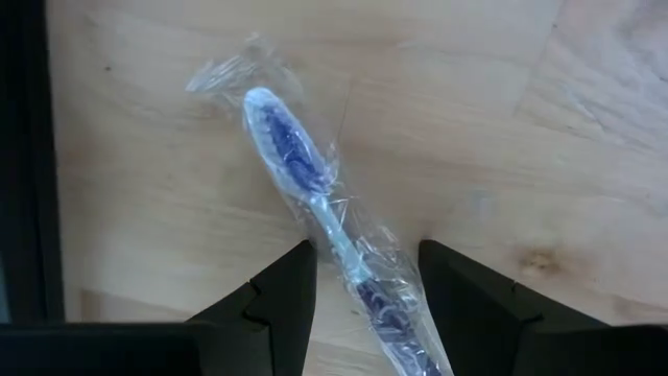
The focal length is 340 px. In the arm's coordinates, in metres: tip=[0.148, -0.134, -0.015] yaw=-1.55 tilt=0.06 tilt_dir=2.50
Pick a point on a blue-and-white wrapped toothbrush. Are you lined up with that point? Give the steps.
Blue-and-white wrapped toothbrush: pixel (313, 193)
Going straight down, the gripper lands at: (367, 250)
Error right in the image ~ -0.018 m
Error up in the image ~ 0.020 m
Image right, in the arm's axes = (cos(yaw), sin(yaw)) = (cos(-1.55), sin(-1.55)) = (0.021, -1.000)
Image up, in the arm's axes = (-sin(yaw), cos(yaw)) = (1.000, 0.021)
Move = error right * image right + error up * image up = -0.018 * (0.021, -1.000) + 0.020 * (1.000, 0.021) = (0.020, 0.018) m
Goal = tip + move = (0.148, -0.134) + (0.020, 0.018) = (0.168, -0.116) m
Length of the move = sqrt(0.020**2 + 0.018**2) = 0.027 m
Lined up (within 0.02 m)? 0.027 >= 0.02, so no
